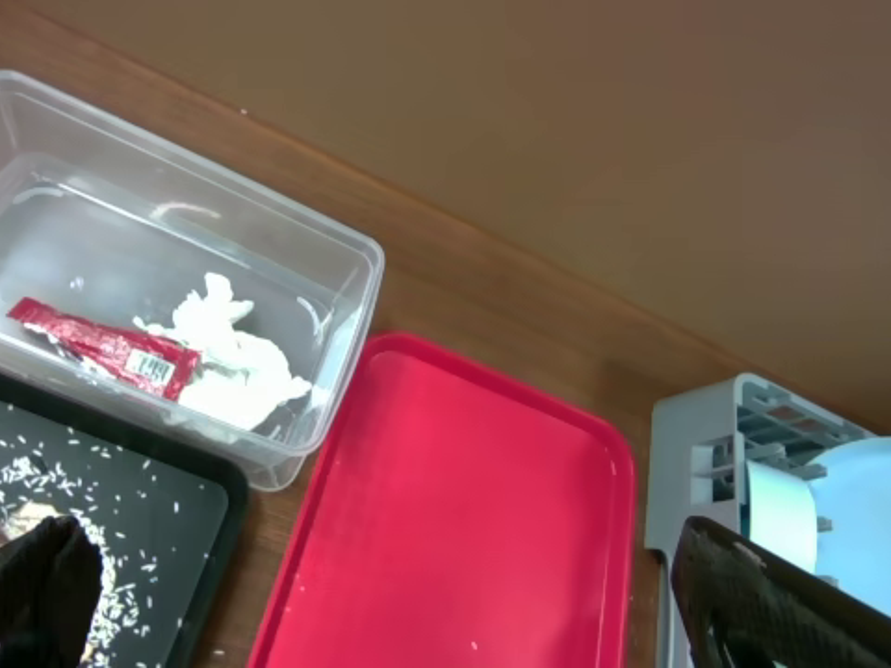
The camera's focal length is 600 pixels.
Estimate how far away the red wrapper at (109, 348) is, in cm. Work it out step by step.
Actual span ≈ 13.8 cm
Edges: (10, 312), (191, 378)
Apparent span = √((191 − 10)² + (378 − 312)²) = 193 px
Depth = focal length × actual span / apparent span = 600 × 13.8 / 193 = 42.9 cm
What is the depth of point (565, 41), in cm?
47.4
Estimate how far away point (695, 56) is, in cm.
45.9
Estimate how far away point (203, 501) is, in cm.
45.0
